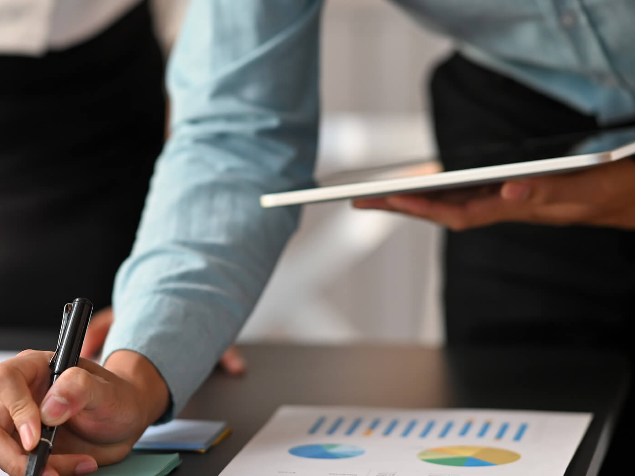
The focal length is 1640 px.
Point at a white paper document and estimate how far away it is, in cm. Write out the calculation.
Position in the image: (407, 457)
Edges: (219, 473), (575, 450)
Size in pixels = √((575 - 219)² + (473 - 450)²) = 357 px
Physical size ≈ 24.2 cm
Depth = focal length × physical size / size in pixels = 1640 × 24.2 / 357 = 111.2 cm
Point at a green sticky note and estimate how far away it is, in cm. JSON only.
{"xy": [134, 471], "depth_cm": 107.4}
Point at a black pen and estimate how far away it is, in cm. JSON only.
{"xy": [56, 365], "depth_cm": 105.3}
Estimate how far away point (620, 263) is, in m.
1.465
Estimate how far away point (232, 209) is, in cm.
127.3
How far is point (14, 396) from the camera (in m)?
1.022
